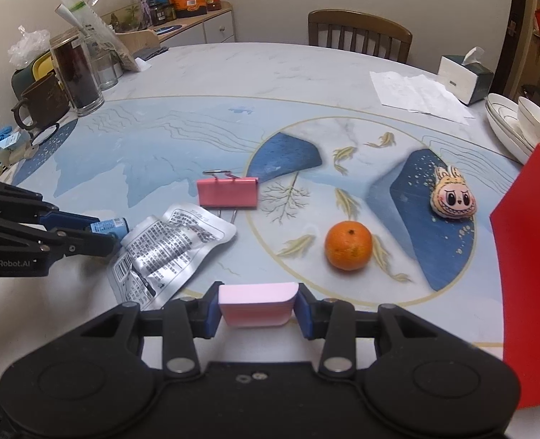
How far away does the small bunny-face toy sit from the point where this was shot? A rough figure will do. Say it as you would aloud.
twenty-one centimetres
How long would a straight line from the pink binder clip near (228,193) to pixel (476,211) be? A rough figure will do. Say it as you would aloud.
twenty-six centimetres
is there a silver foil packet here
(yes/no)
yes
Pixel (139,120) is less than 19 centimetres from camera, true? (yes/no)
no
